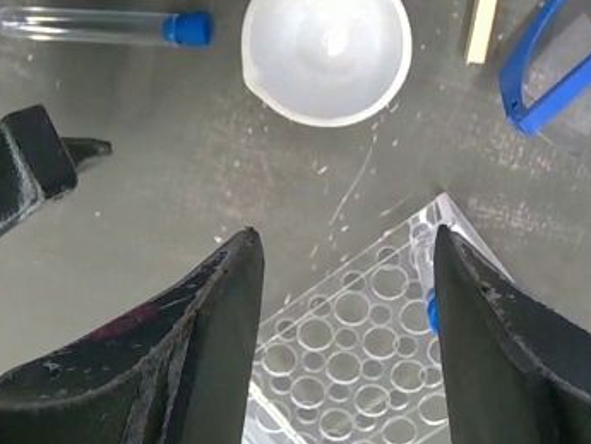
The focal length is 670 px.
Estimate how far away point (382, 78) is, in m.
0.26
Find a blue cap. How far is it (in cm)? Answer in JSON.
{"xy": [184, 30], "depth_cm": 27.0}
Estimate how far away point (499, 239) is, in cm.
29.8
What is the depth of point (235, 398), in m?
0.11
